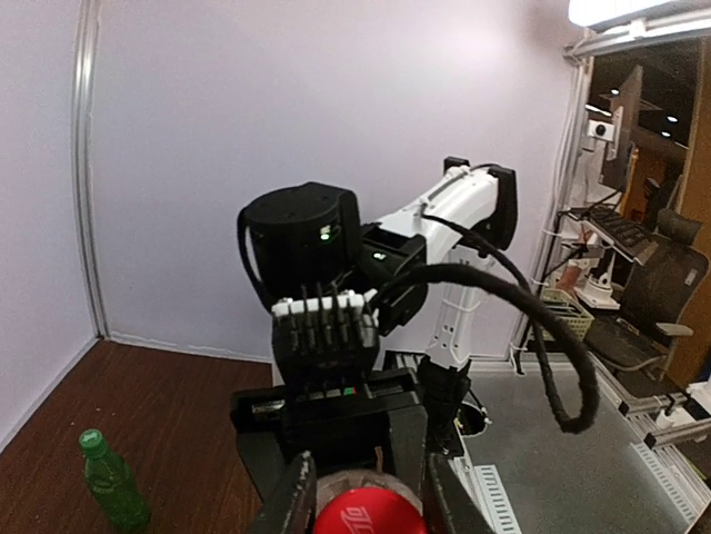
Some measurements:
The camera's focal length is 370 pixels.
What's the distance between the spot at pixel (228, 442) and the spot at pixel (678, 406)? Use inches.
About 39.9 inches, straight-line.

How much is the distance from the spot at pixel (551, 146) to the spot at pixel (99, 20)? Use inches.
It's about 38.9 inches.

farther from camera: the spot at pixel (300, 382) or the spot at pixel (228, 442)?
Farther: the spot at pixel (228, 442)

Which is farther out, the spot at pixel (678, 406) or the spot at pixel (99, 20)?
I think the spot at pixel (678, 406).

